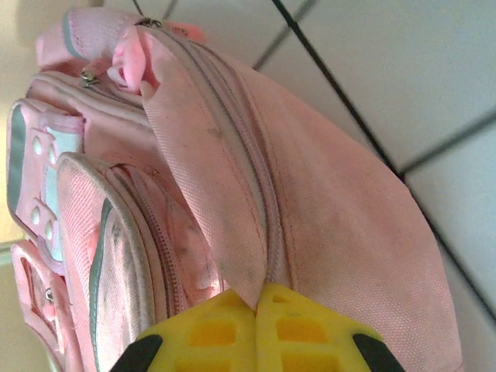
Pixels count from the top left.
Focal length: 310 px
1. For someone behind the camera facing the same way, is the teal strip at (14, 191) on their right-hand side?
no
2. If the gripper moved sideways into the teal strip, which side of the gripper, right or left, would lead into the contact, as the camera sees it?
left
